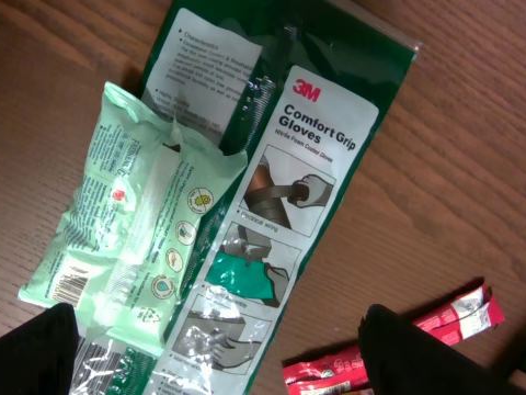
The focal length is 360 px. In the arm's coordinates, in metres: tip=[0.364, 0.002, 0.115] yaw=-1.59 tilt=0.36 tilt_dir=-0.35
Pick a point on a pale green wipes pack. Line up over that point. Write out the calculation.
Pale green wipes pack: at (159, 177)
Spot straight below the gripper: (193, 244)
Offset right in the picture ≈ -0.018 m
Offset up in the picture ≈ 0.034 m
Picture right, in the arm's axes = (cos(yaw), sin(yaw)) = (cos(-1.59), sin(-1.59)) = (-0.019, -1.000)
Picture up, in the arm's axes = (-sin(yaw), cos(yaw)) = (1.000, -0.019)
Move = offset right × picture right + offset up × picture up = -0.018 × (-0.019, -1.000) + 0.034 × (1.000, -0.019) = (0.034, 0.017) m
Goal = tip + move = (0.364, 0.002) + (0.034, 0.017) = (0.398, 0.019) m
Length of the move = √(0.034² + 0.017²) = 0.038 m
Already lined up (within 0.02 m)? 0.038 ≥ 0.02, so no
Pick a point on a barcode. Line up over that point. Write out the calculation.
Barcode: at (73, 278)
Spot straight below the gripper: (193, 244)
Offset right in the picture ≈ -0.063 m
Offset up in the picture ≈ -0.020 m
Picture right, in the arm's axes = (cos(yaw), sin(yaw)) = (cos(-1.59), sin(-1.59)) = (-0.019, -1.000)
Picture up, in the arm's axes = (-sin(yaw), cos(yaw)) = (1.000, -0.019)
Move = offset right × picture right + offset up × picture up = -0.063 × (-0.019, -1.000) + (-0.020) × (1.000, -0.019) = (-0.019, 0.063) m
Goal = tip + move = (0.364, 0.002) + (-0.019, 0.063) = (0.345, 0.065) m
Length of the move = √((-0.019)² + 0.063²) = 0.066 m
Already lined up (within 0.02 m)? 0.066 ≥ 0.02, so no
